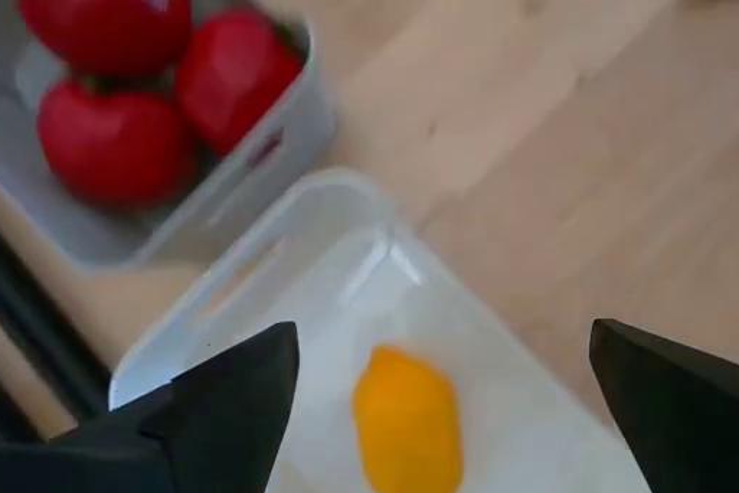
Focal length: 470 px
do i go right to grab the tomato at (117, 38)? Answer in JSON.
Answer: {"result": false}
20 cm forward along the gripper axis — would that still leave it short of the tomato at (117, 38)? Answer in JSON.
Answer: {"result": false}
